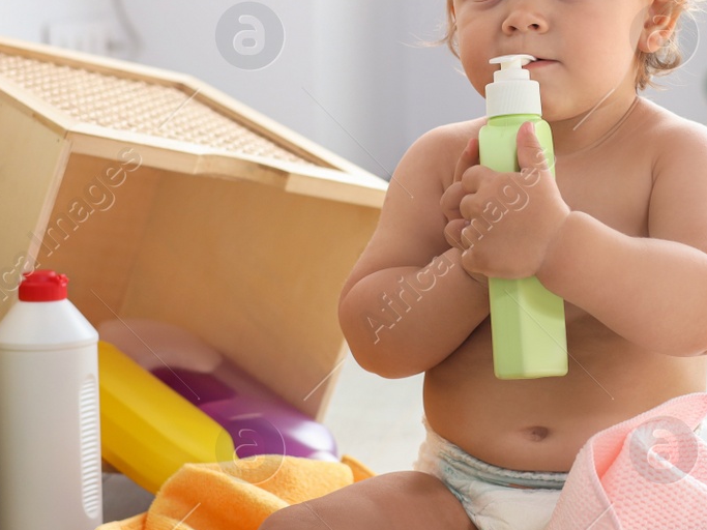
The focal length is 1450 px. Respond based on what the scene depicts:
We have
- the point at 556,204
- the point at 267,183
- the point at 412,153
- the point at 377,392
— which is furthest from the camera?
the point at 377,392

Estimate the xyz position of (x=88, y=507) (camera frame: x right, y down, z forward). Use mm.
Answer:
(-185, 170, 1037)

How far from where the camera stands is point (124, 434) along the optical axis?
3.91 ft

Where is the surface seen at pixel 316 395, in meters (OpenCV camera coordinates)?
(-0.03, 0.12, 1.29)

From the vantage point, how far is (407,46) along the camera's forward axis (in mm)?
2939

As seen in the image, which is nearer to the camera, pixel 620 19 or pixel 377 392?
pixel 620 19

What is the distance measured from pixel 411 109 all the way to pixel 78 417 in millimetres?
2070

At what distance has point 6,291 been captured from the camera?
1090mm

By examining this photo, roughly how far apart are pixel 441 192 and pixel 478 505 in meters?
0.20

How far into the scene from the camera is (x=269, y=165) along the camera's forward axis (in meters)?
1.14

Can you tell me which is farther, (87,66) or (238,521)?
(87,66)

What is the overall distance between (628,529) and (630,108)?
11.3 inches

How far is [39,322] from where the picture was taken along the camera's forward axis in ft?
3.35

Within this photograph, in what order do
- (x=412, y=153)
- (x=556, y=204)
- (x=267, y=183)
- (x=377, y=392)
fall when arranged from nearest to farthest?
(x=556, y=204)
(x=412, y=153)
(x=267, y=183)
(x=377, y=392)

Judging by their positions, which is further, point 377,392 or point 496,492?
point 377,392

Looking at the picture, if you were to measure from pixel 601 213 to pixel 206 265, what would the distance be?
59 centimetres

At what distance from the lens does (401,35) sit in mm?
2947

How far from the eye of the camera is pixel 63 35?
214cm

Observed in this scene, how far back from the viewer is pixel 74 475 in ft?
3.37

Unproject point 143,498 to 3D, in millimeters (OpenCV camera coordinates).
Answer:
(-172, 192, 1217)

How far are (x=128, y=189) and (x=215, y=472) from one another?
475mm

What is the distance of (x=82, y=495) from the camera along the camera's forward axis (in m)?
1.03

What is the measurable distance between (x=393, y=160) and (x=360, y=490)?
6.68ft
